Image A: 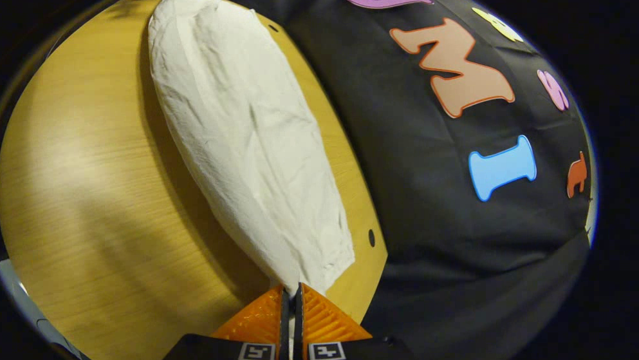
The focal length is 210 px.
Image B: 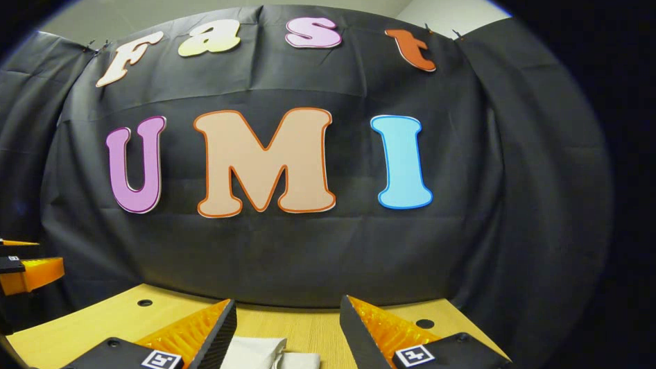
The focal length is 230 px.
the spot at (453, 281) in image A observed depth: 0.646 m
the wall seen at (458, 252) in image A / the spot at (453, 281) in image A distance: 0.182 m
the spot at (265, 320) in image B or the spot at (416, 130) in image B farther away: the spot at (416, 130) in image B
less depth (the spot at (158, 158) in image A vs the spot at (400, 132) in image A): the spot at (158, 158) in image A
